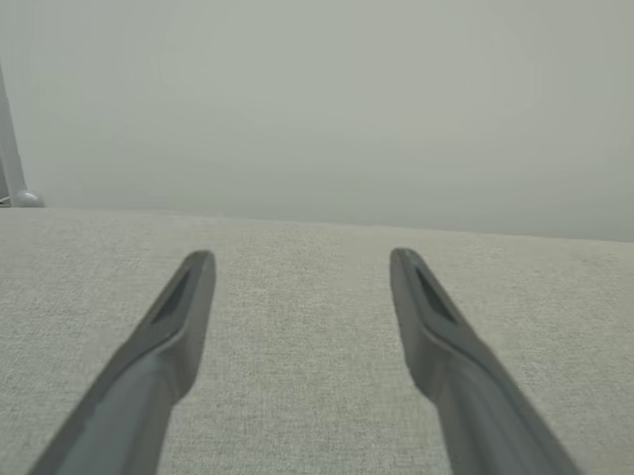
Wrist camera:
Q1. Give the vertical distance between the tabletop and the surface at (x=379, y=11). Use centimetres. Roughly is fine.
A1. 17

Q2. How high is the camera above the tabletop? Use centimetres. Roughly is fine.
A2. 21

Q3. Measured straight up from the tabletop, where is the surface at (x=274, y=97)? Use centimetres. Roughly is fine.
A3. 5

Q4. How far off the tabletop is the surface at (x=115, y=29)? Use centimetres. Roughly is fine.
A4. 12

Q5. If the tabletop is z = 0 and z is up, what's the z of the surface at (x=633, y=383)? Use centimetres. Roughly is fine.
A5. 0

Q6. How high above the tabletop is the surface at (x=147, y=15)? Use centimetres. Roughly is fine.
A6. 14

